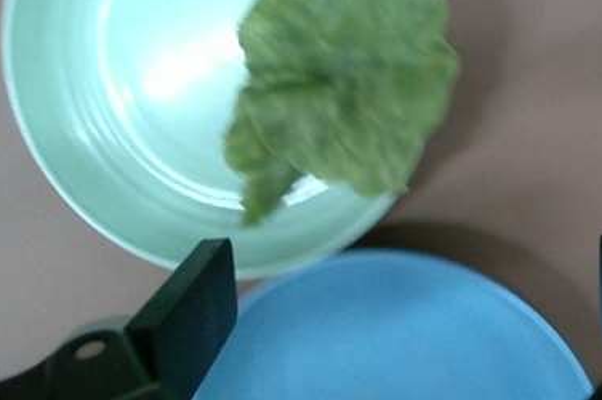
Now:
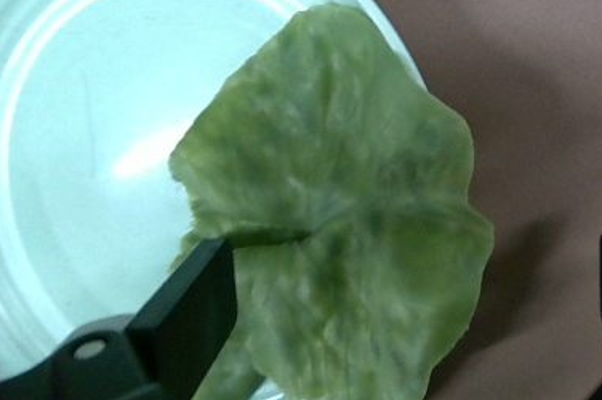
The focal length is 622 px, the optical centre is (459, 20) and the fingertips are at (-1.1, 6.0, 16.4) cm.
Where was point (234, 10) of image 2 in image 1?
out of view
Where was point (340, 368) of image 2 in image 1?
[355, 161]
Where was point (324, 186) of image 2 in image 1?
[342, 45]
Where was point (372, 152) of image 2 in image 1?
[377, 21]
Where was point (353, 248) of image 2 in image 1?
[363, 85]
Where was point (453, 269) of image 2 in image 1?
[434, 89]
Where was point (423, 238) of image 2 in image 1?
[412, 71]
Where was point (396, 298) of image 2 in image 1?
[395, 107]
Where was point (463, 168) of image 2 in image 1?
[440, 23]
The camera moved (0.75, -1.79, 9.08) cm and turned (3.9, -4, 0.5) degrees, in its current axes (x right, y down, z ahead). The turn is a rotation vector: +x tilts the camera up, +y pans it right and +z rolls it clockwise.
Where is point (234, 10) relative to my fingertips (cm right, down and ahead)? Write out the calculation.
Same point in image 1: out of view, so can't triangulate
Estimated depth ~ 19.2 cm
Right of the camera = (x - centre x) * depth / focal length = (234 - 459) * 19.2 / 622 = -6.9 cm
Down from the camera = (y - centre y) * depth / focal length = (10 - 20) * 19.2 / 622 = -0.3 cm
Offset = (right, down, depth) - fingertips = (-6.9, -0.3, 19.2) - (-1.1, 6.0, 16.4) = (-5.8, -6.3, 2.8) cm
Is that point where the fingertips would close? no
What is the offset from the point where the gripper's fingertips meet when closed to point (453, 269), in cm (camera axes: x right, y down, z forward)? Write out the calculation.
Same point in image 1: (434, 89)
Lens distortion: small
With the camera's turn undone = (434, 89) rotated by (-3.9, 4, -0.5) degrees = (478, 132)
Shift in y = 132 - 269 = -137 px
Pixels from centre = 132 - 20 = 112 px
Depth = (focal length * move down - pixels from centre * move ahead) / shift = (622 * (-1.79) - 112 * 9.08) / (-137) = (-1113.38 - 1016.96) / (-137) = -2130.34 / (-137) = 15.5 cm
Right of the camera = (x - centre x) * depth / focal length = (453 - 459) * 15.5 / 622 = -0.1 cm
Down from the camera = (y - centre y) * depth / focal length = (269 - 20) * 15.5 / 622 = 6.2 cm
Offset = (right, down, depth) - fingertips = (-0.1, 6.2, 15.5) - (-1.1, 6.0, 16.4) = (1.0, 0.2, -0.9) cm
Is that point where the fingertips would close? yes
